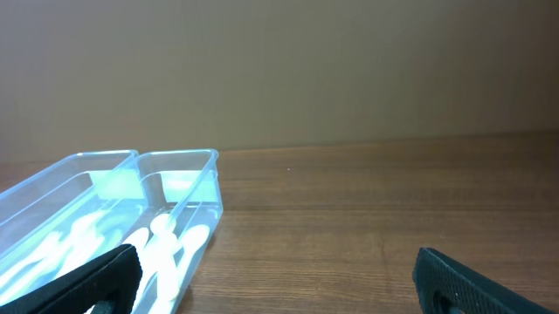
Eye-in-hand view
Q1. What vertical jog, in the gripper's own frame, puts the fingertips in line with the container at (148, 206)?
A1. 7.9 inches down

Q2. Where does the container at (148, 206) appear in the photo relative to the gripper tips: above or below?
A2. above

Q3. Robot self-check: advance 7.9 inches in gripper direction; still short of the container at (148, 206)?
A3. yes

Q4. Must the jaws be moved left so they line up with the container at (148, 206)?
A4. yes

